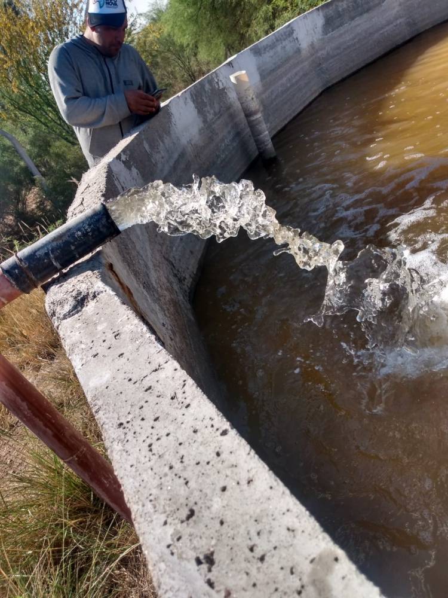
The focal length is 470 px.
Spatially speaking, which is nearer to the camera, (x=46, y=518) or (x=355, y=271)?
(x=46, y=518)

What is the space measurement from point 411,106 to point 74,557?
287 inches

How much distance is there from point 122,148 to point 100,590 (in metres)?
3.35

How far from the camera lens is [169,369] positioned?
179 cm

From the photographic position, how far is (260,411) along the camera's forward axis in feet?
9.80

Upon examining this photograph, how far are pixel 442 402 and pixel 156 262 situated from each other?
2438mm

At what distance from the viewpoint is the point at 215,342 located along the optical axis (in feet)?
12.4

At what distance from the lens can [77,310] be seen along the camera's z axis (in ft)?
7.59

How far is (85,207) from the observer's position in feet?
10.7

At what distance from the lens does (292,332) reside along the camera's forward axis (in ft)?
11.3

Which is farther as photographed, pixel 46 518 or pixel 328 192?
pixel 328 192

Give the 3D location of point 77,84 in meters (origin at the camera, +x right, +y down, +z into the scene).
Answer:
(-1.22, -1.80, 3.89)

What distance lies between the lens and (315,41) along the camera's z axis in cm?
1029

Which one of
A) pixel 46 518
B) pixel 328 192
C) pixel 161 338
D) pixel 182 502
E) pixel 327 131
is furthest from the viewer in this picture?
pixel 327 131

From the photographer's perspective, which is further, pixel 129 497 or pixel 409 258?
pixel 409 258

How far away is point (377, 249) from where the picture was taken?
3824mm

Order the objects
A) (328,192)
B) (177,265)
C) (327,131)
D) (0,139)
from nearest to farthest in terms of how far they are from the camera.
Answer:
(177,265)
(328,192)
(327,131)
(0,139)

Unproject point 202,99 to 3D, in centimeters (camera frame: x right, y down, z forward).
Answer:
(-30, -283, 662)

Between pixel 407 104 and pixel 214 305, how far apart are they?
5129mm

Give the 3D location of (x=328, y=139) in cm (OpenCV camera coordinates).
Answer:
(160, -246, 717)

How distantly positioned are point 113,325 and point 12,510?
103 cm

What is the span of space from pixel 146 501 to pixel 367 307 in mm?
2434

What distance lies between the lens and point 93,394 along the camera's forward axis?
1.82m
